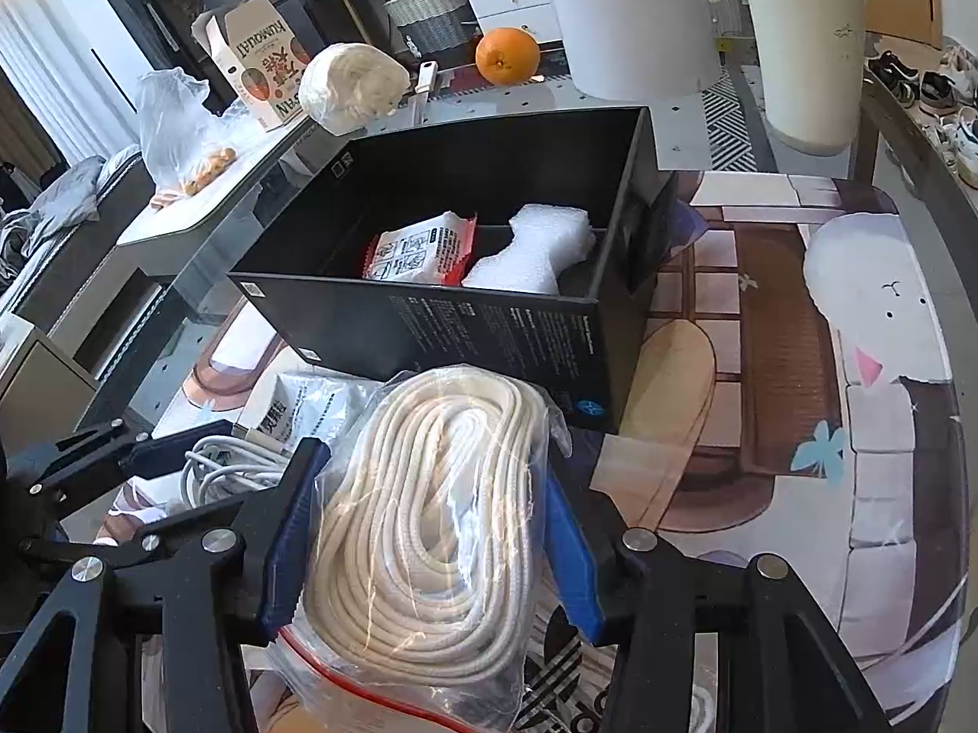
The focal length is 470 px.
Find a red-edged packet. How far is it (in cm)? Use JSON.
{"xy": [418, 258], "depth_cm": 23.8}
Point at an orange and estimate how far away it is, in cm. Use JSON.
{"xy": [506, 56], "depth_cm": 38.4}
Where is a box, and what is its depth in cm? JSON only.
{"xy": [483, 335], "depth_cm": 15.2}
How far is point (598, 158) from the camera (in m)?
0.20
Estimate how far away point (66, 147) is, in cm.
243.1
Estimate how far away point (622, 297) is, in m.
0.14
